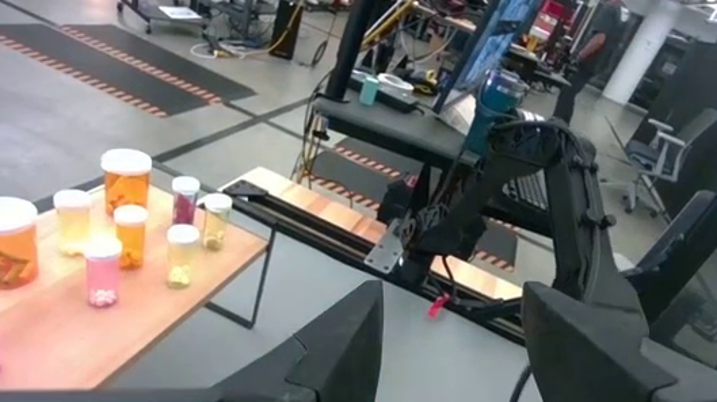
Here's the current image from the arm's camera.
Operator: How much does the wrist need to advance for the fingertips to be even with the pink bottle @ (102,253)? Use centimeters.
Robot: ~23.0 centimeters
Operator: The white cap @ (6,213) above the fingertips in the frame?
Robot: yes
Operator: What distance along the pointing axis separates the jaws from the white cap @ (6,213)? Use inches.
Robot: ~9.1 inches
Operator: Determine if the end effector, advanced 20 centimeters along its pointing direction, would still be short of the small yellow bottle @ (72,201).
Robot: yes
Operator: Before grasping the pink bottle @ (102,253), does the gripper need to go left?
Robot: yes
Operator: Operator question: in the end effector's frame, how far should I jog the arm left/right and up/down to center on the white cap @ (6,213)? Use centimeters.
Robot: 33.8 centimeters left, 5.5 centimeters down
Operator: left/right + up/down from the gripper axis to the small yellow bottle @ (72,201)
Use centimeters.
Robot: 31.9 centimeters left, 5.9 centimeters down
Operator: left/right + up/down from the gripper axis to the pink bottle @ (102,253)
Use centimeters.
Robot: 26.7 centimeters left, 9.0 centimeters down
